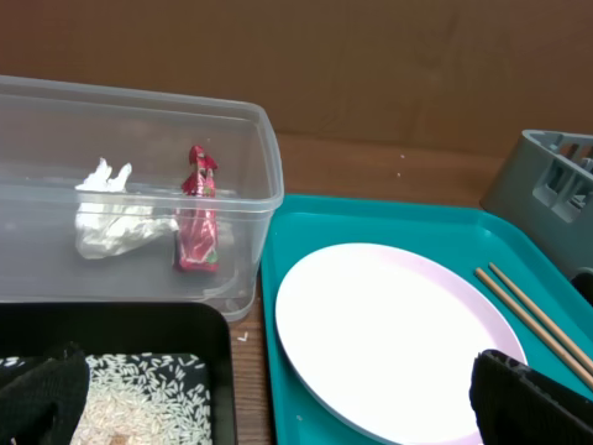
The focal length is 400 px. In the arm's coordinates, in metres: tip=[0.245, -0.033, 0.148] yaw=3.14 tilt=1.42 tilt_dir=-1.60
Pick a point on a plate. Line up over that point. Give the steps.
Plate: pixel (388, 325)
Spot straight below the gripper: below the image
Error right in the image ~ 0.112 m
Error up in the image ~ 0.155 m
Image right, in the arm's axes = (cos(yaw), sin(yaw)) = (cos(3.14), sin(3.14)) = (-1.000, 0.002)
Image up, in the arm's axes = (-sin(yaw), cos(yaw)) = (-0.002, -1.000)
Move = error right * image right + error up * image up = 0.112 * (-1.000, 0.002) + 0.155 * (-0.002, -1.000) = (-0.112, -0.155) m
Target = tip + move = (0.245, -0.033) + (-0.112, -0.155) = (0.133, -0.188) m
Distance to move = sqrt((-0.112)**2 + (-0.155)**2) = 0.191 m
Lined up before the move (within 0.02 m)? 0.191 >= 0.02, so no
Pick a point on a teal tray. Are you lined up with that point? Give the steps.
Teal tray: pixel (460, 236)
Spot straight below the gripper: below the image
Error right in the image ~ 0.228 m
Error up in the image ~ 0.301 m
Image right, in the arm's axes = (cos(yaw), sin(yaw)) = (cos(3.14), sin(3.14)) = (-1.000, 0.002)
Image up, in the arm's axes = (-sin(yaw), cos(yaw)) = (-0.002, -1.000)
Move = error right * image right + error up * image up = 0.228 * (-1.000, 0.002) + 0.301 * (-0.002, -1.000) = (-0.229, -0.301) m
Target = tip + move = (0.245, -0.033) + (-0.229, -0.301) = (0.016, -0.334) m
Distance to move = sqrt((-0.229)**2 + (-0.301)**2) = 0.378 m
Lined up (within 0.02 m)? 0.378 >= 0.02, so no
